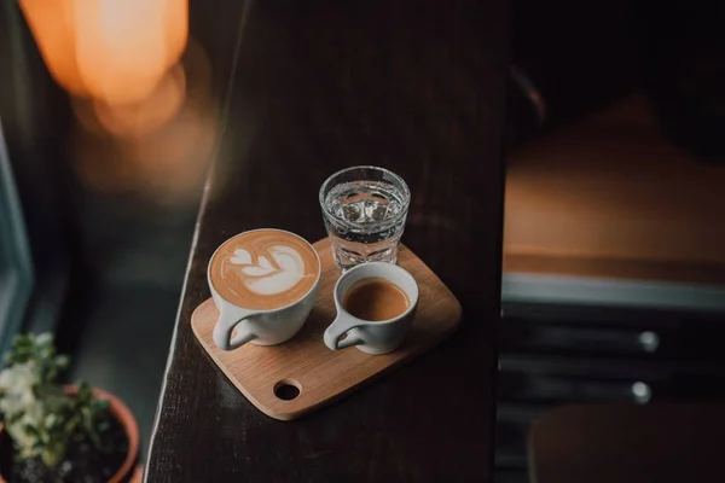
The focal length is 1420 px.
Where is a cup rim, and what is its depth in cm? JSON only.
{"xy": [276, 308], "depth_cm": 116.7}
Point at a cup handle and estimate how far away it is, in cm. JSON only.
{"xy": [228, 327], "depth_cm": 115.3}
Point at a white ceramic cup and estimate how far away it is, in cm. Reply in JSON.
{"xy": [260, 318], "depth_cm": 116.5}
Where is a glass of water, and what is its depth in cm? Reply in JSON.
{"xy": [364, 214], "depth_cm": 132.0}
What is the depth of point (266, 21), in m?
1.555
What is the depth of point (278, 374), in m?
1.190
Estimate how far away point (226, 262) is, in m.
1.210
